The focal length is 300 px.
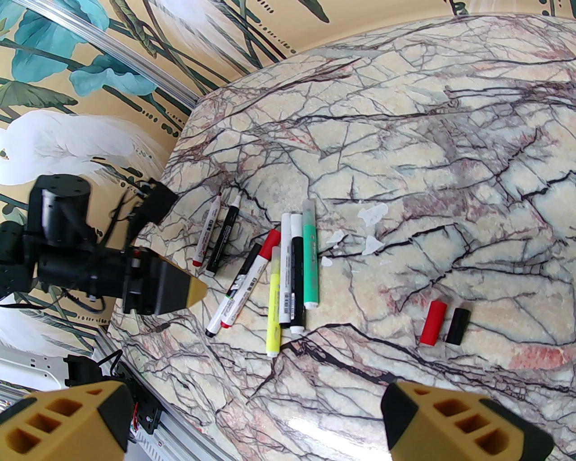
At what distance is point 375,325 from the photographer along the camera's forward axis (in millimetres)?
264

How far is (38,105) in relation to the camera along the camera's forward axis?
0.557m

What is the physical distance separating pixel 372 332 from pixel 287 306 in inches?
3.97

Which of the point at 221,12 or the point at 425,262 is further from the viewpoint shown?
the point at 221,12

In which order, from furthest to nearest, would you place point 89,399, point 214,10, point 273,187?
point 214,10 → point 273,187 → point 89,399

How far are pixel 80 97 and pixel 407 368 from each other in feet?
2.897

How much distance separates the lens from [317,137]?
416 mm

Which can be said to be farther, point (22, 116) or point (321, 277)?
point (22, 116)

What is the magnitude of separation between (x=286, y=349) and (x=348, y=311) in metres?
0.083

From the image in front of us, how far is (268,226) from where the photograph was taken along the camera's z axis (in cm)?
41.5

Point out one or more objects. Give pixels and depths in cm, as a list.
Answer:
- red cap (434, 323): 21.3 cm
- black cap (458, 327): 19.8 cm

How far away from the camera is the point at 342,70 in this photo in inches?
17.13

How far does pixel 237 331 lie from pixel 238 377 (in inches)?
2.41

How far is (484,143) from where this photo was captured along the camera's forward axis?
0.239m

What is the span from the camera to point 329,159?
0.385m

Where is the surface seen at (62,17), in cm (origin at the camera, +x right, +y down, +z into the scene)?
(-55.5, -60.7, 51.8)

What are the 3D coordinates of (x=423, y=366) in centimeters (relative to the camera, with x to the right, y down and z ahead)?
(14.3, 11.6, 21.5)

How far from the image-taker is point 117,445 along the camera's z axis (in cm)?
7.1
